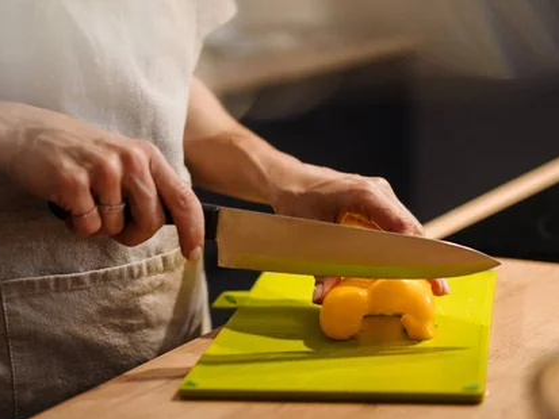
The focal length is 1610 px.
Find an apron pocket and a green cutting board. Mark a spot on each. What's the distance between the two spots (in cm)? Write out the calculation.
Apron pocket: at (96, 326), depth ≈ 126.2 cm
Green cutting board: at (344, 368), depth ≈ 112.6 cm
Offset in the image plane ≈ 18.8 cm
Depth offset = 126.2 - 112.6 = 13.6 cm
Total distance = √(offset in the image plane² + depth offset²) = √(18.8² + 13.6²) = 23.2 cm
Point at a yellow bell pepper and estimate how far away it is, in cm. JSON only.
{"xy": [376, 302], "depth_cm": 119.0}
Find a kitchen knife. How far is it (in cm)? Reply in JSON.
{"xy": [325, 248], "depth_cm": 118.7}
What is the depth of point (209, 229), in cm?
119.7
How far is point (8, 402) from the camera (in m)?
1.25
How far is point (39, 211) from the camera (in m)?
1.25
